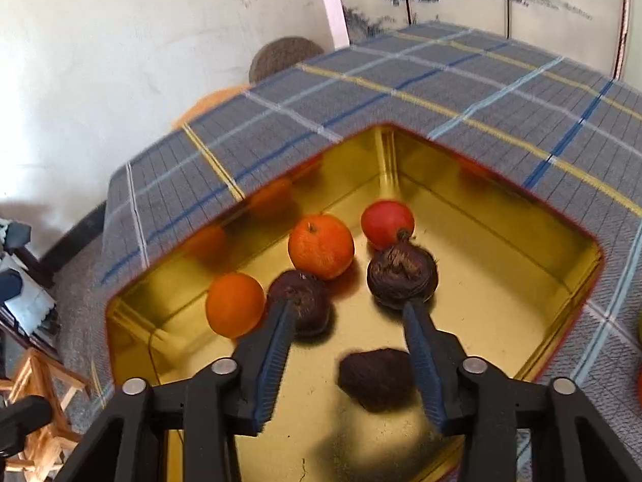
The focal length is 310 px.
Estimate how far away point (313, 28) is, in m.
1.522
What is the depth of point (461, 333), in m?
0.155
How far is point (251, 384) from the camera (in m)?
0.069
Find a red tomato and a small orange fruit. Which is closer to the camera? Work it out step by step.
Red tomato: pixel (385, 218), depth ≈ 18.5 cm
Small orange fruit: pixel (235, 301), depth ≈ 16.1 cm
Compare the depths: 16.1 < 18.5
Closer: small orange fruit
